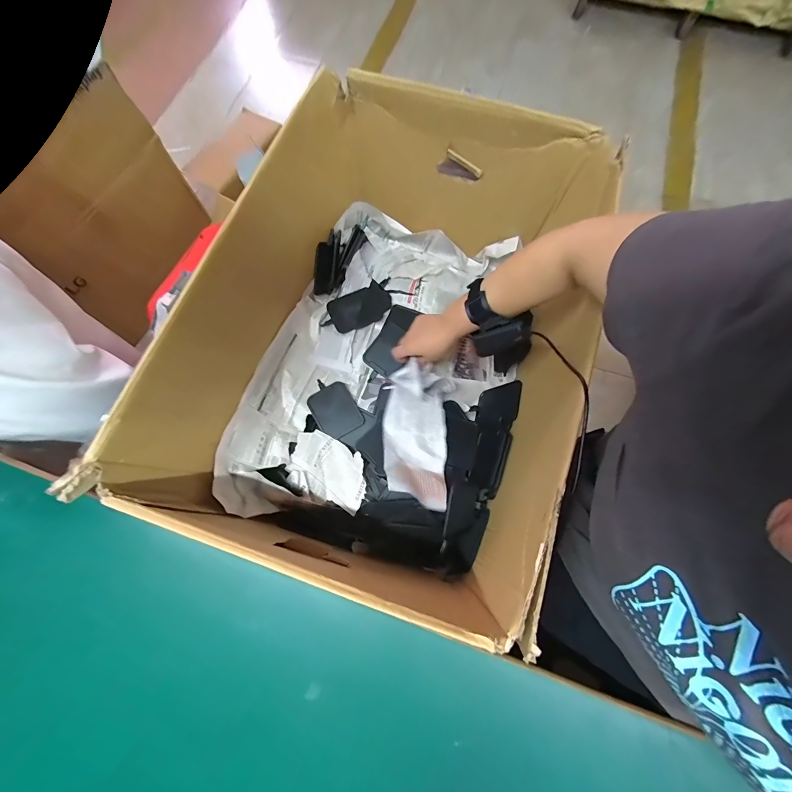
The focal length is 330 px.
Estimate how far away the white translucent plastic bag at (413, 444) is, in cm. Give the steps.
Opposite edges: (416, 358), (408, 494)
True size: about 23.1 cm
Size in pixels = sqrt((416 - 408)^2 + (494 - 358)^2) = 136 px
Distance = focal length * true size / size in pixels = 330 * 23.1 / 136 = 56.1 cm
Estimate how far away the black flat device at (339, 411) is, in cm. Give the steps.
Opposite edges: (319, 381), (350, 433)
True size: about 11.5 cm
Size in pixels = sqrt((350 - 319)^2 + (433 - 381)^2) = 61 px
Distance = focal length * true size / size in pixels = 330 * 11.5 / 61 = 62.2 cm
